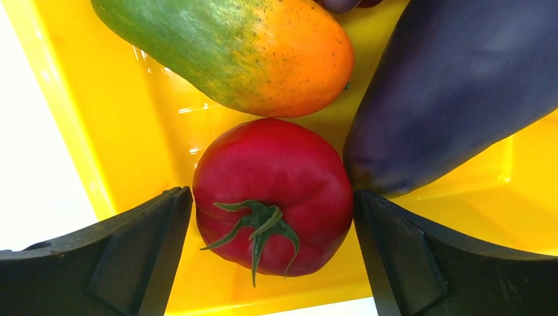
Input: gripper close to the eggplant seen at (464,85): should it move right or left to back off?
Output: Left
Input: To bring the round red toy tomato seen at (272,190) to the eggplant, should the robot move it toward the left or the right side of the image?
Output: Right
Input: Vertically in the frame, which direction is the eggplant from the round red toy tomato seen at (272,190): down or up?
Output: Up
Input: Is 0.02 metres forward too short, in the sense that the gripper's fingertips would stop short of the eggplant?
Output: No
